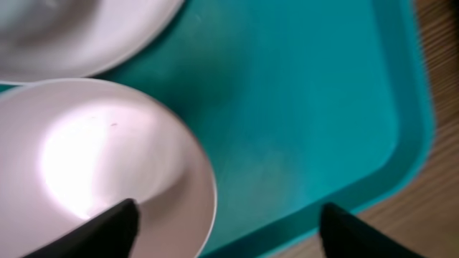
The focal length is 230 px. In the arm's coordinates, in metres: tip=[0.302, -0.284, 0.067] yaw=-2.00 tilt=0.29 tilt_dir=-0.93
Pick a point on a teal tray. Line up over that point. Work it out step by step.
Teal tray: pixel (289, 78)
Going straight down, the gripper lands at: (214, 157)
Error right in the picture ≈ 0.052 m
Error up in the picture ≈ 0.055 m
Picture right, in the arm's axes = (cos(yaw), sin(yaw)) = (cos(-2.00), sin(-2.00)) = (-0.416, -0.909)
Picture up, in the arm's axes = (-sin(yaw), cos(yaw)) = (0.909, -0.416)
Move = error right * picture right + error up * picture up = 0.052 * (-0.416, -0.909) + 0.055 * (0.909, -0.416) = (0.028, -0.070) m
Target = tip + move = (0.302, -0.284) + (0.028, -0.070) = (0.330, -0.354) m
Distance to move = sqrt(0.028^2 + (-0.070)^2) = 0.075 m
Lined up already (within 0.02 m)? 0.075 >= 0.02, so no
